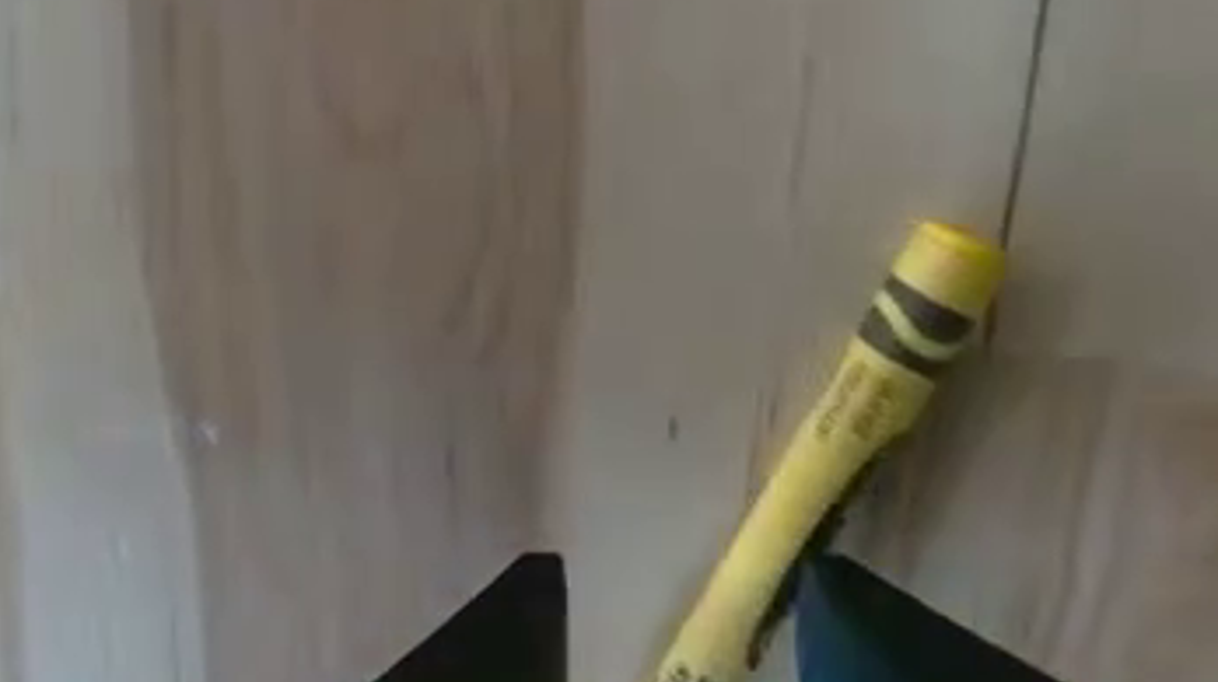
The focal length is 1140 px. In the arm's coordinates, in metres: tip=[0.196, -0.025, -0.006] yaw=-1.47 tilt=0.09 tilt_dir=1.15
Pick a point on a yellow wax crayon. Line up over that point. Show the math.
Yellow wax crayon: pixel (768, 554)
Spot straight below the gripper: (696, 581)
Offset right in the picture ≈ 0.006 m
Offset up in the picture ≈ 0.003 m
Picture right, in the arm's axes = (cos(yaw), sin(yaw)) = (cos(-1.47), sin(-1.47)) = (0.101, -0.995)
Picture up, in the arm's axes = (-sin(yaw), cos(yaw)) = (0.995, 0.101)
Move = offset right * picture right + offset up * picture up = 0.006 * (0.101, -0.995) + 0.003 * (0.995, 0.101) = (0.004, -0.006) m
Goal = tip + move = (0.196, -0.025) + (0.004, -0.006) = (0.200, -0.031) m
Length of the move = sqrt(0.004^2 + (-0.006)^2) = 0.007 m
Lined up already (within 0.02 m)? 0.007 < 0.02, so yes
